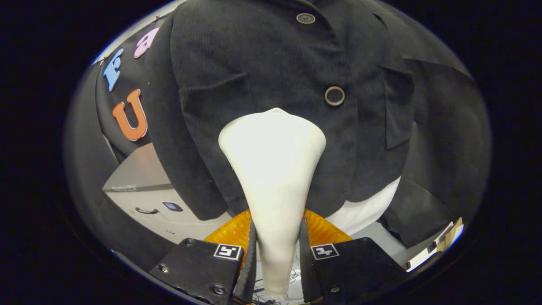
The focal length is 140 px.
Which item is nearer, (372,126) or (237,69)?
(237,69)

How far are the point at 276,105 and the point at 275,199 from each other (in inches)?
3.80

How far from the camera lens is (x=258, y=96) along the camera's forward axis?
0.418 ft

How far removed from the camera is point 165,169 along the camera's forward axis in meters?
0.14

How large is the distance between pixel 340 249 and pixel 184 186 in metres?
0.18

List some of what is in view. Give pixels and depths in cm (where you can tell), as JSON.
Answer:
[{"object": "hanging jacket", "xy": [267, 60], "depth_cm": 11.0}, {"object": "steamer", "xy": [274, 162], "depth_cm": 12.2}, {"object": "pale cabinet", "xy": [144, 189]}]

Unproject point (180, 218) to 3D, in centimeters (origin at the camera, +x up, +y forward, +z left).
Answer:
(-17.0, 24.3, 20.9)

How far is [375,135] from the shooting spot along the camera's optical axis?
16.2 cm

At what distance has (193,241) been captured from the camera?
0.212ft

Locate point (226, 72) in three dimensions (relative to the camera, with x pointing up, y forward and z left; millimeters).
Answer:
(87, 113, 44)

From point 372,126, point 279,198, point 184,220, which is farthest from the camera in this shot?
point 184,220

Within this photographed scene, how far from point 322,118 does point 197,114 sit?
12.8cm

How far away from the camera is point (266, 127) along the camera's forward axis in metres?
0.13

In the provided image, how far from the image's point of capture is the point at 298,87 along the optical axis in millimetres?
124

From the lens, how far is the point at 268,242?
96 millimetres

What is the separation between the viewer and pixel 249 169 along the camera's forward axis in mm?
124

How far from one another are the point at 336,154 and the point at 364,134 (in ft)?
0.19

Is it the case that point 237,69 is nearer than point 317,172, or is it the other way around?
point 237,69
